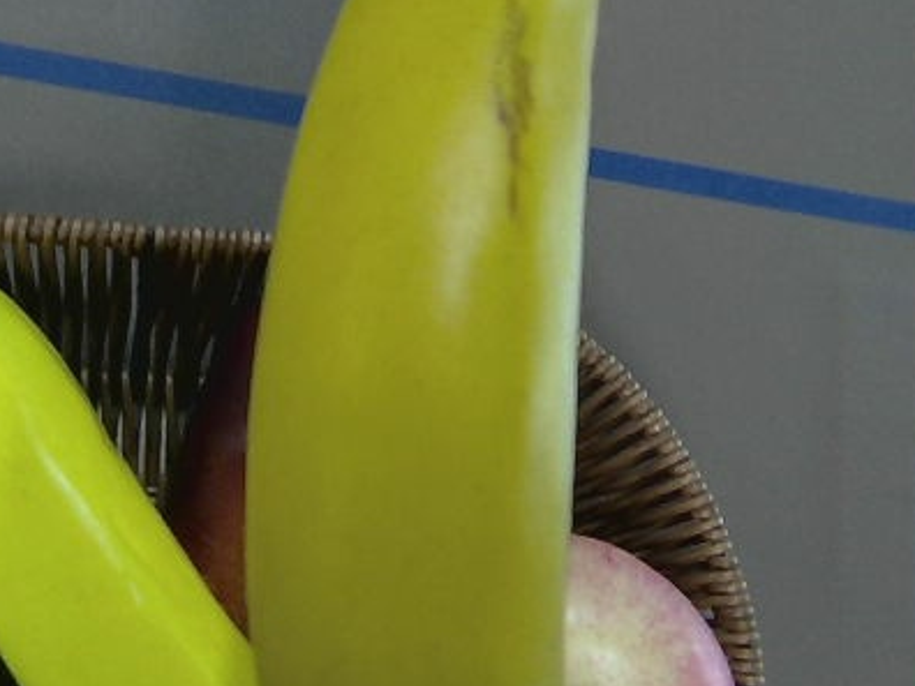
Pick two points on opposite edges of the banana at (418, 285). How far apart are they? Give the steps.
Physical size: about 3.5 cm
Endpoints: (268, 279), (578, 293)
Size in pixels = sqrt((578 - 268)^2 + (293 - 279)^2) = 310 px
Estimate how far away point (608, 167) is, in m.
0.35
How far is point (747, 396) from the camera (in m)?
0.34
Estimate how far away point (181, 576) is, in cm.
21.6
